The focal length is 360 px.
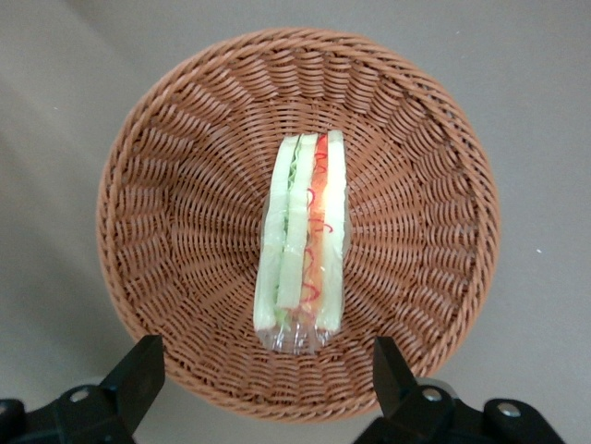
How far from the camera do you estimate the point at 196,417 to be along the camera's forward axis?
34.9cm

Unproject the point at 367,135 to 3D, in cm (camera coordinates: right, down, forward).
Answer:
(5.5, -7.2, 28.3)

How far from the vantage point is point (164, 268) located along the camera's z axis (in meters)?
0.304

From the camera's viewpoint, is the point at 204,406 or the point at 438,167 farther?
the point at 204,406

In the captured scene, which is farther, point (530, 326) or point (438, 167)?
point (530, 326)

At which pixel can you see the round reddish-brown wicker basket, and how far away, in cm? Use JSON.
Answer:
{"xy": [185, 185], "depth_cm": 30.0}

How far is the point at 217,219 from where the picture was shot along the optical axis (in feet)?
0.987

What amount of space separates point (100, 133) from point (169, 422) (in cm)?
27.9

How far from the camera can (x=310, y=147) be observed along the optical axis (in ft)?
0.804

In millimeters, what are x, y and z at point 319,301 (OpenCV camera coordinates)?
(11, 40, 196)

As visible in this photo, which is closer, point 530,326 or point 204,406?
point 530,326

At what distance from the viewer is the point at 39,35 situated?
29.2cm

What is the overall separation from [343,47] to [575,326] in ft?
1.016

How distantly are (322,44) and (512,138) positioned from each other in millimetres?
175

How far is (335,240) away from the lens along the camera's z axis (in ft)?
0.703

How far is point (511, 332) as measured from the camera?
12.59 inches

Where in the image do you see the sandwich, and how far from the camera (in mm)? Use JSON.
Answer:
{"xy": [304, 245], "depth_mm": 209}

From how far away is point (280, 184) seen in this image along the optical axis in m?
0.233

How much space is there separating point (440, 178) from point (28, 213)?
35.4cm
